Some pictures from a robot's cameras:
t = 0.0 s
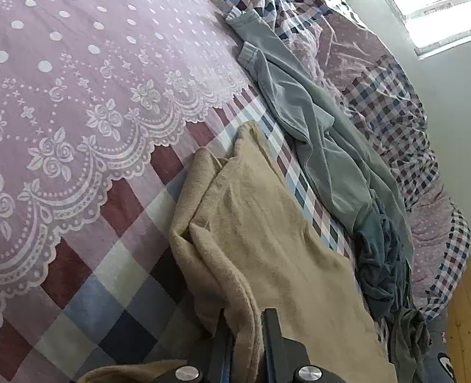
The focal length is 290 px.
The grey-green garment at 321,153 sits 18 in from the camera.
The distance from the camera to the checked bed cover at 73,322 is 4 in.
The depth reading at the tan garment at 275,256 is 8 in.
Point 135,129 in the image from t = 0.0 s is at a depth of 7 in.
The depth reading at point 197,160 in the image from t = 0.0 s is 7 in.
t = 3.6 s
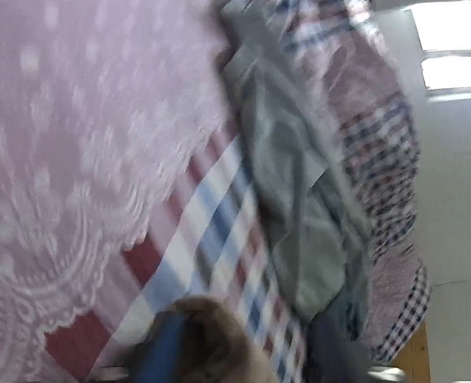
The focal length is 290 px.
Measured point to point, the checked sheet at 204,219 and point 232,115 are 6 in apart.
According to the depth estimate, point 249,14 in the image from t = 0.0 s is 18 in from the camera.
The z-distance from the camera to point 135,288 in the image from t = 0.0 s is 5 in.
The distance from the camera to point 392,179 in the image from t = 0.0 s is 31 in.
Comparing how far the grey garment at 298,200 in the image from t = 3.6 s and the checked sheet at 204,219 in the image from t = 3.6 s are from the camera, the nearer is the checked sheet.
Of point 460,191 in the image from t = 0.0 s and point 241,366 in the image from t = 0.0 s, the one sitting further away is point 460,191 in the image from t = 0.0 s.
